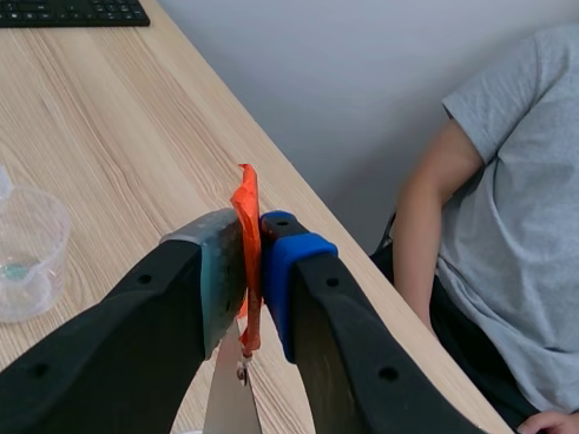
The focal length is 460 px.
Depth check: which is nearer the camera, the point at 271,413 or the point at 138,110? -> point at 271,413
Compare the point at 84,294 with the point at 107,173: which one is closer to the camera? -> point at 84,294
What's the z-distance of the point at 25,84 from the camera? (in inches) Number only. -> 22.3
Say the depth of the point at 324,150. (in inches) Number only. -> 40.9
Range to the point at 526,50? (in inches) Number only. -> 28.2
